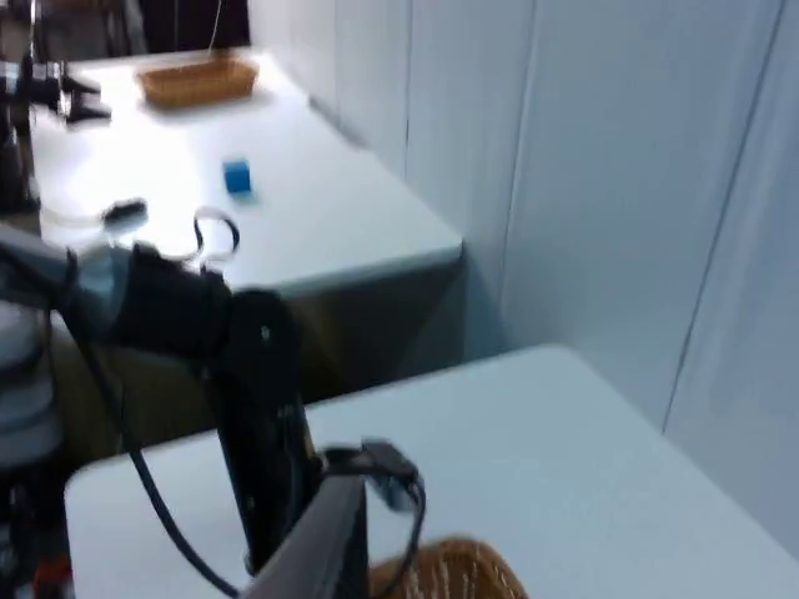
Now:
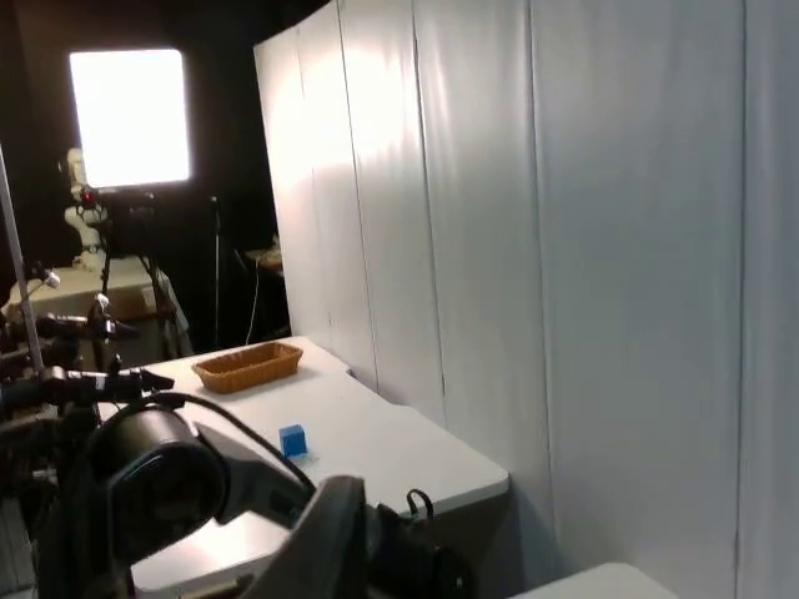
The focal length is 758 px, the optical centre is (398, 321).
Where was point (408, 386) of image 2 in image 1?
[370, 127]
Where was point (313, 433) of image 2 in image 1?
[260, 170]
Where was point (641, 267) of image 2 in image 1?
[656, 19]
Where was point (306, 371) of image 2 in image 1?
[262, 93]
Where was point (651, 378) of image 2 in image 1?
[636, 159]
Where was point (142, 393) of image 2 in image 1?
[62, 101]
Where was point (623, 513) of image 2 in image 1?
[573, 298]
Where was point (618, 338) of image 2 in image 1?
[610, 106]
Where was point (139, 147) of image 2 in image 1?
out of view
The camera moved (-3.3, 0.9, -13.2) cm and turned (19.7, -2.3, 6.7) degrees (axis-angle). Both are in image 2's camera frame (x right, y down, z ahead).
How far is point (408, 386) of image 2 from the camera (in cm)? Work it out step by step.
In image 1: (370, 127)
Lens distortion: small
Without the rotation = (370, 127) rotated by (-19.7, 2.3, -6.7) degrees = (394, 394)
Shift in x = 394 - 408 = -14 px
Pixels from centre = 394 - 398 = -4 px
Depth = (focal length · move right - pixels from centre · move ahead) / shift = (758 · (-3.3) - (-4) · (-13.2)) / (-14) = (-2501.4 - 52.8) / (-14) = -2554.2 / (-14) = 182.4 cm
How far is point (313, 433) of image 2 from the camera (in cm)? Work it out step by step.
In image 1: (260, 170)
Lens distortion: small
Without the rotation = (260, 170) rotated by (-19.7, 2.3, -6.7) degrees = (291, 448)
Shift in x = 291 - 313 = -22 px
Pixels from centre = 291 - 398 = -107 px
Depth = (focal length · move right - pixels from centre · move ahead) / shift = (758 · (-3.3) - (-107) · (-13.2)) / (-22) = (-2501.4 - 1412.4) / (-22) = -3913.8 / (-22) = 177.9 cm
